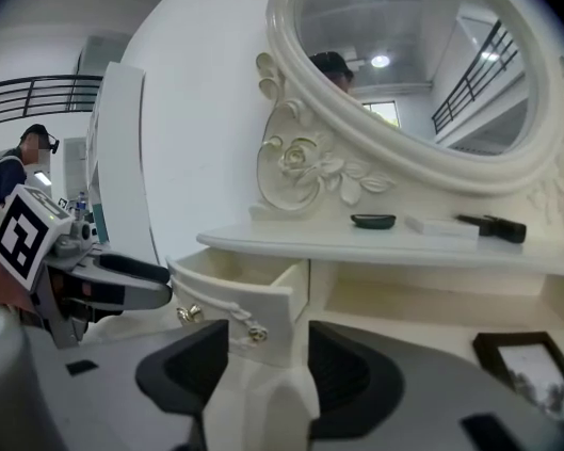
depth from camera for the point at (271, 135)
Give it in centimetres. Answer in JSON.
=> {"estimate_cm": 26.2}
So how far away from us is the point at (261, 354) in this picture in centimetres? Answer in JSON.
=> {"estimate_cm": 10.6}
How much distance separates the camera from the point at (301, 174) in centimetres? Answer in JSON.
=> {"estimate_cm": 23.2}
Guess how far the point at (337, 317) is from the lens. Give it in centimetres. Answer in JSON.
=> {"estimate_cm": 16.0}
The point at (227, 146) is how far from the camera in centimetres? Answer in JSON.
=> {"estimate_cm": 37.5}
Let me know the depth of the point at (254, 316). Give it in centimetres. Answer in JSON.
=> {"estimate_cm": 9.4}
